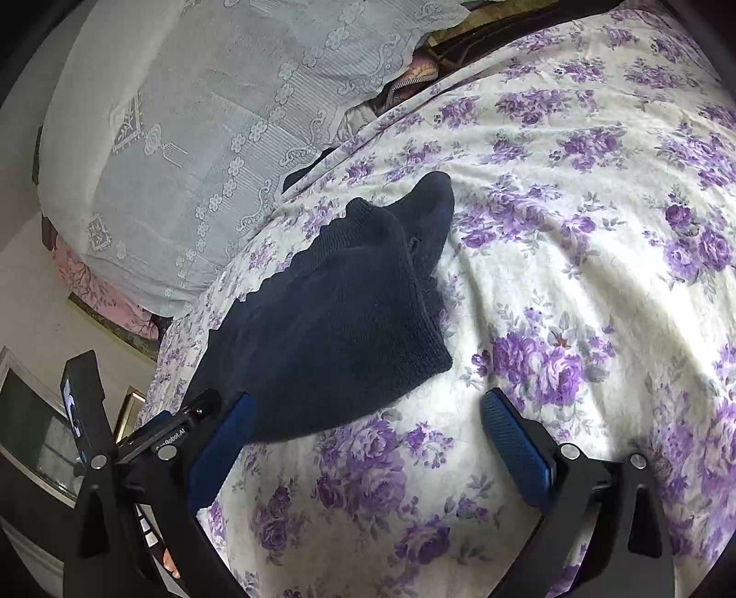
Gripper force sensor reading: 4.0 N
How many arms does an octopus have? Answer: Eight arms
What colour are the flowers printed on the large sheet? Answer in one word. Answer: Purple
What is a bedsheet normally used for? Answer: It is used to cover a mattress so there is a clean, comfortable surface to sleep on.
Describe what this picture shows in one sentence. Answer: A gripper with two blue-padded fingers is held over a dark, folded piece of knitted fabric lying on a flower-patterned sheet, with a pale lacy cloth behind it.
which one is more distant the floral bedsheet at [574, 285] or pixel [521, 505] Answer: floral bedsheet at [574, 285]
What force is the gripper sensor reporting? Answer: The gripper force sensor is reporting 4.0 N.
